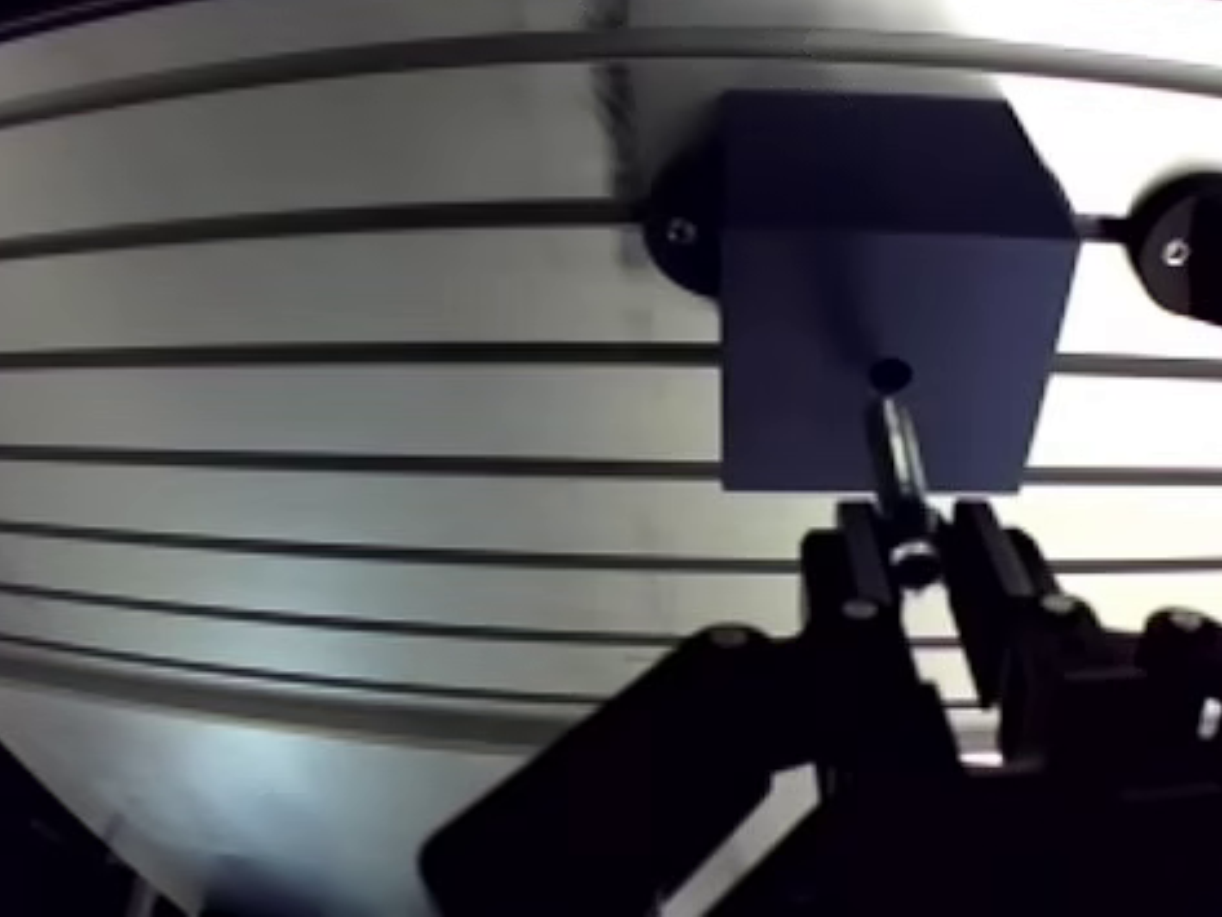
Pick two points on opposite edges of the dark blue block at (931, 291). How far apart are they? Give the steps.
True size ≈ 7.3 cm
Opposite edges: (722, 291), (1068, 291)
Size in the image = 1068 - 722 = 346 px
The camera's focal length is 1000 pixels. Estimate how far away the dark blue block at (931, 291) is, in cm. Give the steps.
Distance from the camera = focal length × true size / size in the image = 1000 × 7.3 / 346 = 21.1 cm
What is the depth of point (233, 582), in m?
0.39
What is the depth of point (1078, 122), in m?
0.24
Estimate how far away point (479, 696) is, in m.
0.45
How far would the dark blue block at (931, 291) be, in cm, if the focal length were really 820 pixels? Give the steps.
Distance from the camera = focal length × true size / size in the image = 820 × 7.3 / 346 = 17.3 cm
